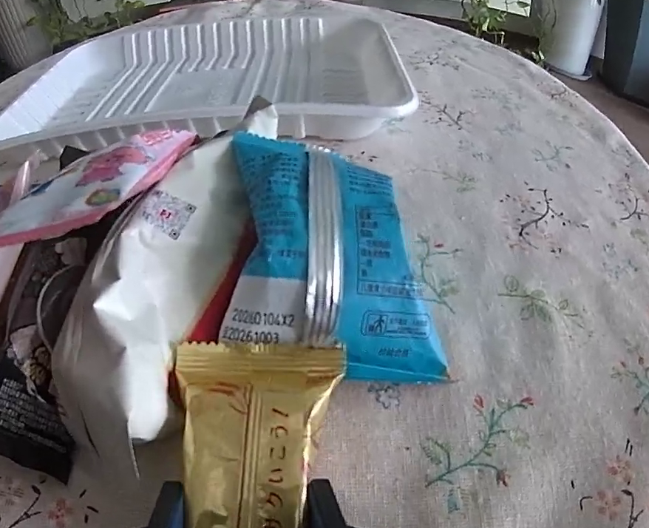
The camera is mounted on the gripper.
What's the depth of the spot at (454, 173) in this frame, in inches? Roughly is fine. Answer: approximately 9 in
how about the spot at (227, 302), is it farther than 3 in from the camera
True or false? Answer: true
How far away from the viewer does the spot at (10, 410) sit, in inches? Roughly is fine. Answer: approximately 4 in
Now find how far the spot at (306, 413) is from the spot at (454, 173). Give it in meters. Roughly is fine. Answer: approximately 0.17 m
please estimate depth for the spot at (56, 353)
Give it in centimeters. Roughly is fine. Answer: approximately 11 cm
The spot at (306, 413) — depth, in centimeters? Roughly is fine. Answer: approximately 11 cm
